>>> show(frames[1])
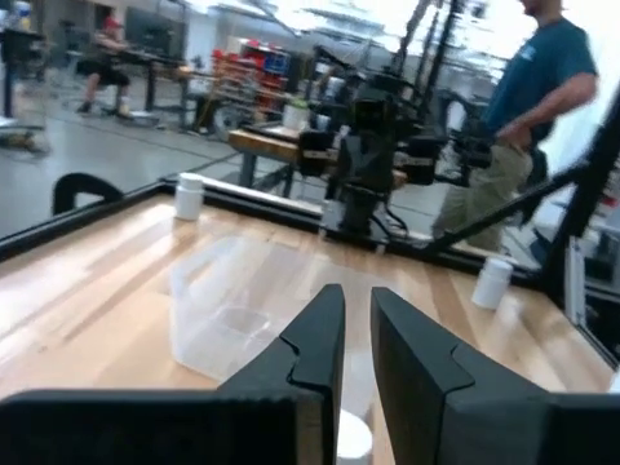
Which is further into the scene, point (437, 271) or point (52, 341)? Point (437, 271) sits farther back.
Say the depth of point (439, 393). Roughly 6.0 cm.
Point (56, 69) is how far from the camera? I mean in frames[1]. 488.8 cm, roughly.
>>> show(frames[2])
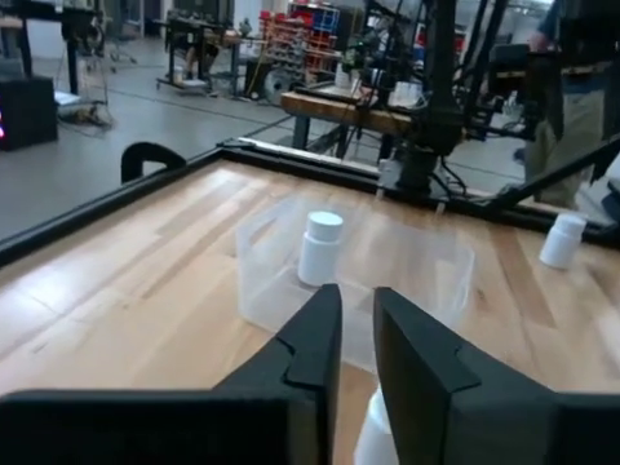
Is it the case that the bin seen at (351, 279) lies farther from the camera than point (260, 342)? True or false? true
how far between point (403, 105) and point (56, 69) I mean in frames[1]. It's about 553.0 cm.
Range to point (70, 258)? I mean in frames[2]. It's 43.7 cm away.
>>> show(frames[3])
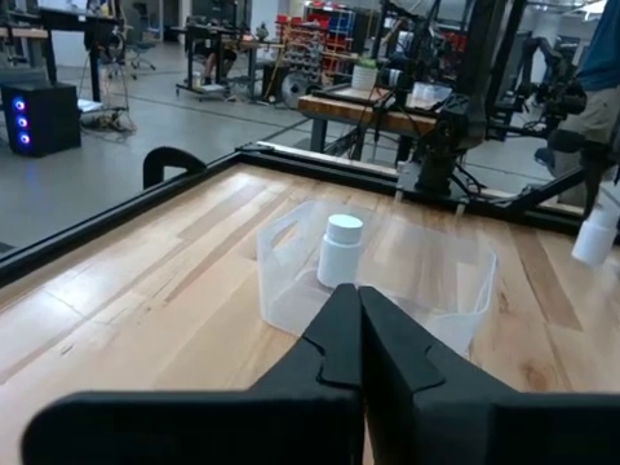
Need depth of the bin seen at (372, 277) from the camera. Roughly 49.0 cm from the viewpoint.
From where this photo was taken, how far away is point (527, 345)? 40.2 cm, roughly.
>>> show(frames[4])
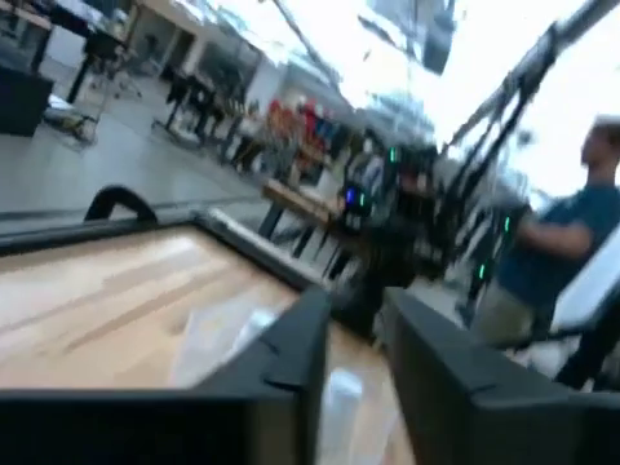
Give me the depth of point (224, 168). It's 508.3 cm away.
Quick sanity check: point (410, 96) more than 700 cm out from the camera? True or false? false
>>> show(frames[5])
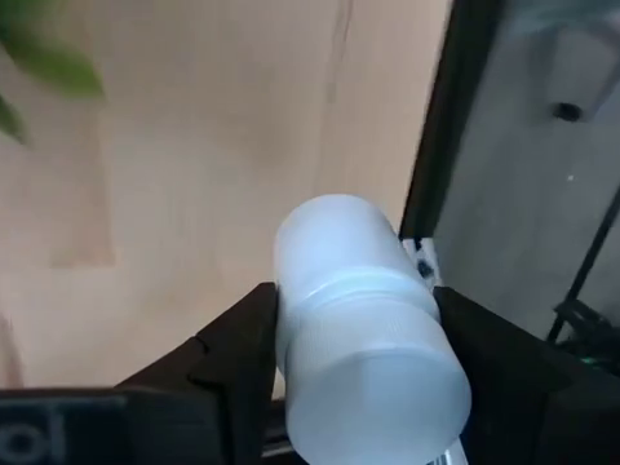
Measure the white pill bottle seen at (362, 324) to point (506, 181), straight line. Somewhere around 109.0 cm.
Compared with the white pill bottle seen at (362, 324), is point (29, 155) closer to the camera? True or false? false
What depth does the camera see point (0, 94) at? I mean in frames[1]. Maybe 405.4 cm.
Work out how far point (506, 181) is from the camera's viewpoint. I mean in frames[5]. 104.2 cm, roughly.
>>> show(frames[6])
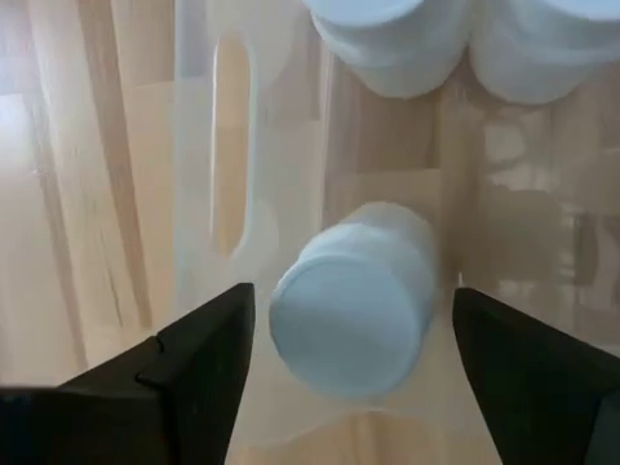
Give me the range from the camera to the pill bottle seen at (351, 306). Depth: 9.3 cm.
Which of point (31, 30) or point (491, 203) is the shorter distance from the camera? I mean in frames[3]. I'd say point (491, 203).
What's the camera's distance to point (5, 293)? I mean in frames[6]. Close to 23.1 cm.
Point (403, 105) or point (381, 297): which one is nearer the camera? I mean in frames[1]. Going with point (381, 297).
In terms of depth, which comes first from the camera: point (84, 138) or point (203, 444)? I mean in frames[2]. Point (203, 444).
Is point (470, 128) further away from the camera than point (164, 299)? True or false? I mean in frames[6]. false
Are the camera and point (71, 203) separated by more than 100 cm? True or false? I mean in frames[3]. true
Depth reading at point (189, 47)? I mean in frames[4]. The camera is 507.6 cm from point (189, 47).
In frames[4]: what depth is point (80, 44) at Point (80, 44) sits about 441.0 cm away.
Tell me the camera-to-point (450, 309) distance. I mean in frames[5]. 9.2 cm from the camera.
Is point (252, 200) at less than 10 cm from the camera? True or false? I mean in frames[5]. false
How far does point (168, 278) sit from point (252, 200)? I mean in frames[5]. My estimate is 5.5 cm.
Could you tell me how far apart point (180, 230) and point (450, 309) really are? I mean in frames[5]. The distance is about 13.7 cm.
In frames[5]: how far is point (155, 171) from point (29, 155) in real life Looks like 4.5 cm.
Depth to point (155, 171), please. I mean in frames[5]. That's 17.8 cm.
